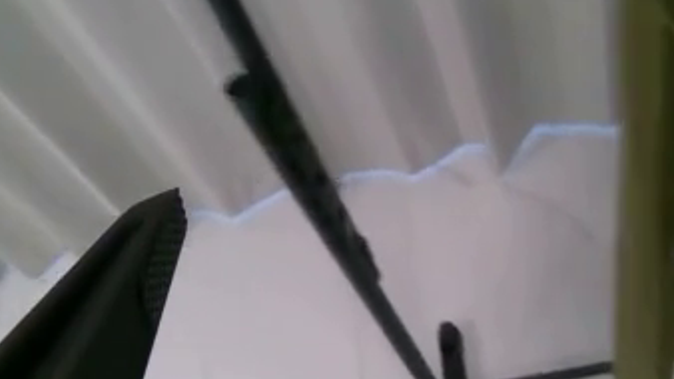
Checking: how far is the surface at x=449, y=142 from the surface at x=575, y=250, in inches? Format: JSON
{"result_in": 14.5}

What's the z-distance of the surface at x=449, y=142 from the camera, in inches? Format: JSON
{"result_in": 54.4}

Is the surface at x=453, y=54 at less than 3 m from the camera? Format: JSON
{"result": true}

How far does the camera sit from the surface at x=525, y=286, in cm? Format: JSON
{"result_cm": 114.0}

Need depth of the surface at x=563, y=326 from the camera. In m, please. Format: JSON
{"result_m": 1.065}

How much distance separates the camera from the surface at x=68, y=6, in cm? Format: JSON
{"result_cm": 117.2}

